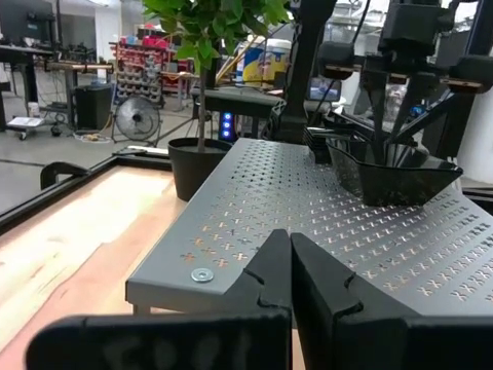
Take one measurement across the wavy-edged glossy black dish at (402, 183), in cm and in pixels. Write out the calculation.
Actual span ≈ 9.3 cm
Opposite edges: (335, 170), (452, 181)
Span in the image = √((452 - 335)² + (181 - 170)²) = 118 px
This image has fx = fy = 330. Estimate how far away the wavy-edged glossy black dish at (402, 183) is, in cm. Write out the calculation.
Distance from the camera = focal length · actual span / span in the image = 330 · 9.3 / 118 = 26.0 cm
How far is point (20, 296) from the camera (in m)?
0.332
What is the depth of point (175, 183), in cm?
67.7
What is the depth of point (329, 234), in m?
0.201
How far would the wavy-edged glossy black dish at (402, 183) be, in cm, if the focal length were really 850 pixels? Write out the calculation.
Distance from the camera = focal length · actual span / span in the image = 850 · 9.3 / 118 = 67.0 cm
